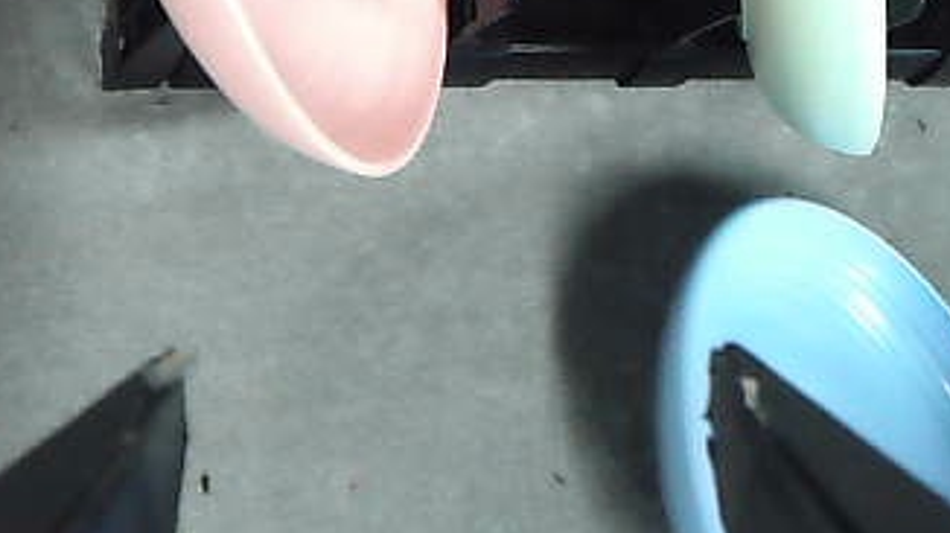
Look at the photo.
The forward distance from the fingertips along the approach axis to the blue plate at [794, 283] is 0.293 metres.
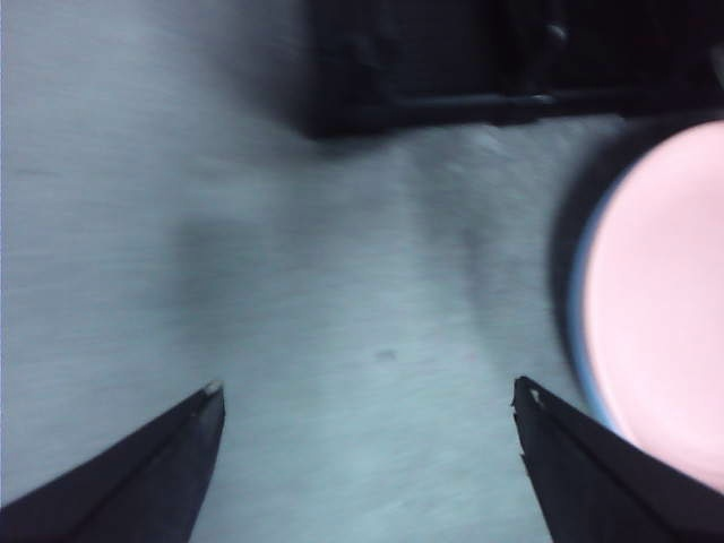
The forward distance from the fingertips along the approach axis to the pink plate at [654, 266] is 0.161 metres.
